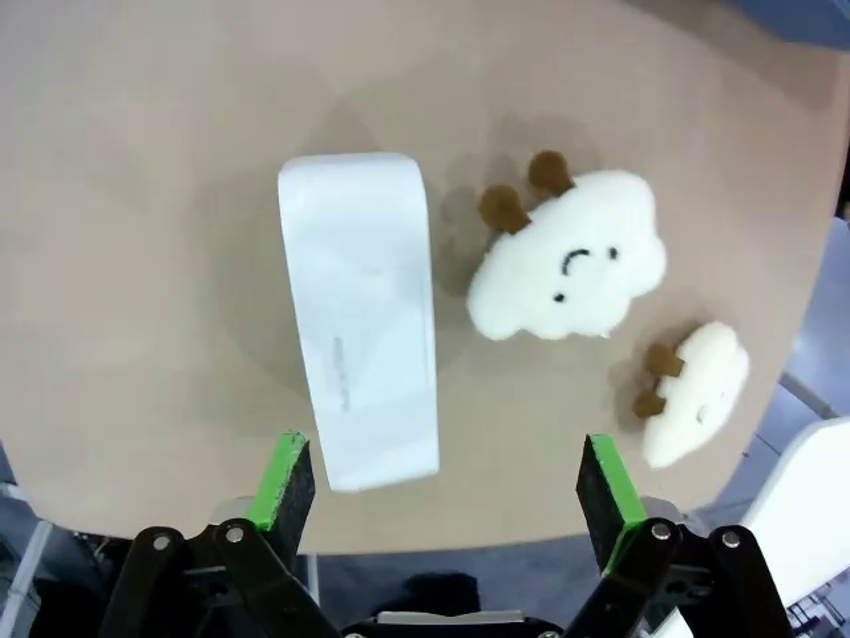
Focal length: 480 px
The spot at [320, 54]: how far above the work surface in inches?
0
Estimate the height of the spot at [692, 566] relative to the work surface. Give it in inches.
7
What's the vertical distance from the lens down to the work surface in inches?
9
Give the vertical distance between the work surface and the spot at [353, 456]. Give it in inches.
3
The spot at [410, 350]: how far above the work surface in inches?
3
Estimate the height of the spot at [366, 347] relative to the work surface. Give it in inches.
3
